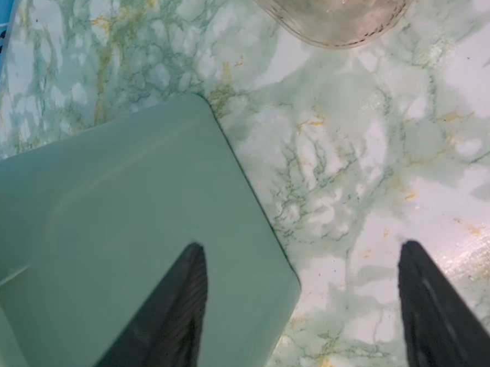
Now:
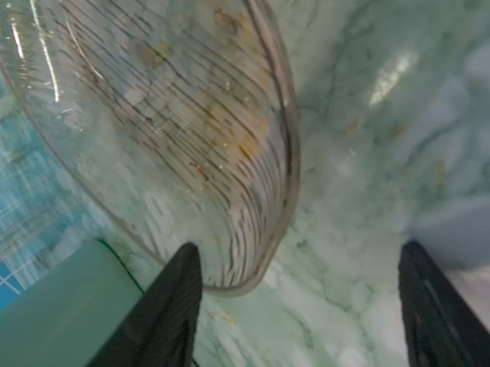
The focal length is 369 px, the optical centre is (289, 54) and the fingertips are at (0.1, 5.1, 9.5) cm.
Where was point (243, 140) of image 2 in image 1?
out of view
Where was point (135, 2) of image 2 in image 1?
out of view
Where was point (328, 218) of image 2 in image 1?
[430, 1]
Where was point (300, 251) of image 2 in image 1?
[403, 33]
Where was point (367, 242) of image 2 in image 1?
[451, 10]
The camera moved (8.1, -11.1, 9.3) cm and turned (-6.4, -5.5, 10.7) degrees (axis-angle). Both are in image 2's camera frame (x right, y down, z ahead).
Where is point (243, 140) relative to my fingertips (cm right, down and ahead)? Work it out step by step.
Match in image 1: out of view, so can't triangulate
Depth by eye ≈ 11.2 cm
Right of the camera ≈ -1.4 cm
Down from the camera ≈ 2.4 cm
Offset = (right, down, depth) - fingertips = (-1.4, 2.4, 11.2) - (0.1, 5.1, 9.5) = (-1.5, -2.7, 1.7) cm
Between the fingers? no
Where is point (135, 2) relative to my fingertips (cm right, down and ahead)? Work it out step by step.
Match in image 1: out of view, so can't triangulate
Depth by eye ≈ 11.5 cm
Right of the camera = (x - centre x) × depth / focal length = (135 - 289) × 11.5 / 369 = -4.8 cm
Down from the camera = (y - centre y) × depth / focal length = (2 - 54) × 11.5 / 369 = -1.6 cm
Offset = (right, down, depth) - fingertips = (-4.8, -1.6, 11.5) - (0.1, 5.1, 9.5) = (-4.9, -6.7, 2.0) cm
Between the fingers? no
